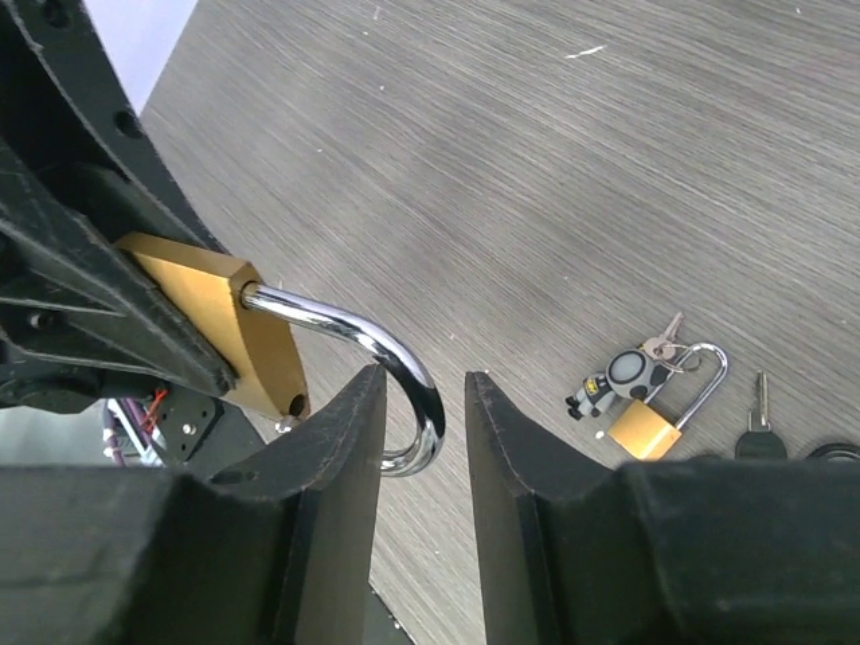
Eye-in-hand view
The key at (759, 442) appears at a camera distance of 261 millimetres.
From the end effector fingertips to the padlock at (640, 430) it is 180 millimetres.
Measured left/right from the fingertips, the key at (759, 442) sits 167 millimetres right.
